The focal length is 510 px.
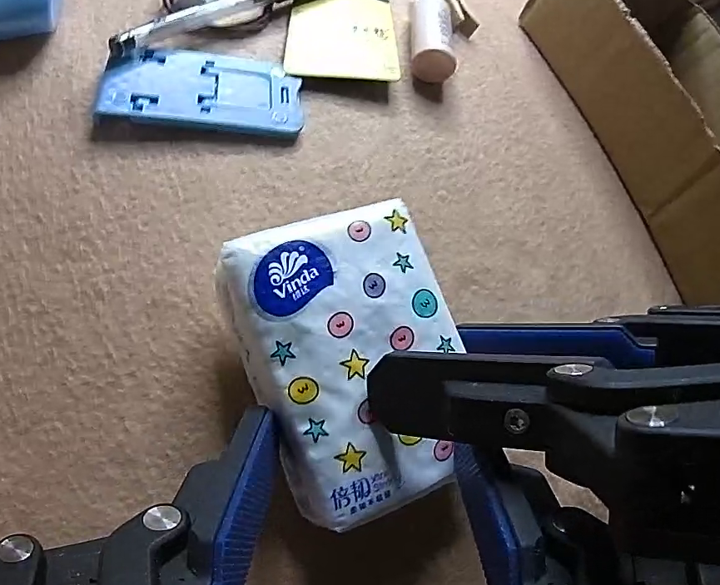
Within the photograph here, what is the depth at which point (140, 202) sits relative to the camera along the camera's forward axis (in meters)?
0.158

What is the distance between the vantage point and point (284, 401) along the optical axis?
12.0cm

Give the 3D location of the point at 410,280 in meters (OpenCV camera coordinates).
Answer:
(0.014, -0.003, 0.138)

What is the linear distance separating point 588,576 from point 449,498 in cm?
9.5

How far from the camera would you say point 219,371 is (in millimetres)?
148

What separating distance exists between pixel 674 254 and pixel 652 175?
4.4 cm

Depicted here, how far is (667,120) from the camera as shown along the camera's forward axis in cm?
21.4

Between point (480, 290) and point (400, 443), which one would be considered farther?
point (480, 290)

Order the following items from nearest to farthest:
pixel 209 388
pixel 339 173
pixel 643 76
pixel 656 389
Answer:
pixel 656 389
pixel 209 388
pixel 339 173
pixel 643 76

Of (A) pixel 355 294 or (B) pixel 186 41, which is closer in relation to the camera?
(A) pixel 355 294

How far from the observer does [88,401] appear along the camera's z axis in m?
0.130

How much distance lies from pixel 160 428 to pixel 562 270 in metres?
0.171

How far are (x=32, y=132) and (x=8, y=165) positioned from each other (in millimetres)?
16

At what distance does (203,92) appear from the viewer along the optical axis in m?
0.178

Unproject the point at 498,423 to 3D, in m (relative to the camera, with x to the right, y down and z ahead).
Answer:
(0.024, 0.023, 0.087)

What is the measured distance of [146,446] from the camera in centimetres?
13.2

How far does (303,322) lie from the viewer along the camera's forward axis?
0.410 ft
